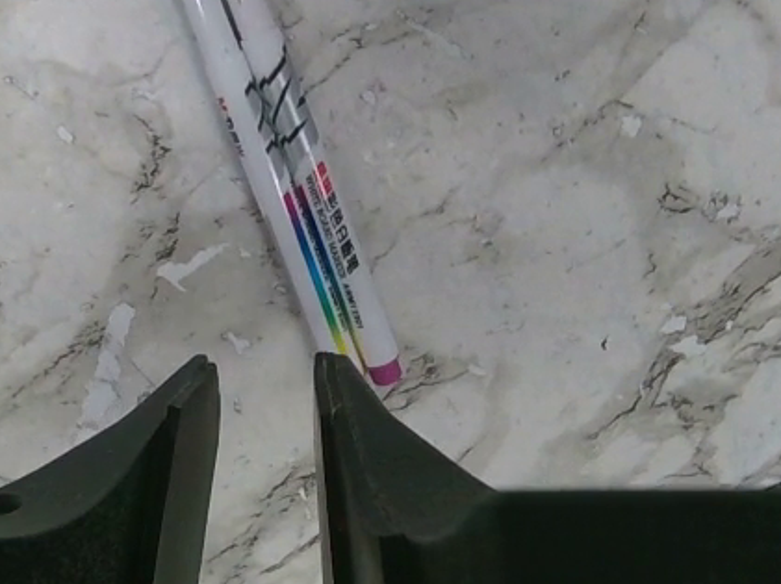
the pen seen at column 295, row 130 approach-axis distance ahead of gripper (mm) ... 59
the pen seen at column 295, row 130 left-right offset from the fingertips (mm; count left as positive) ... -7
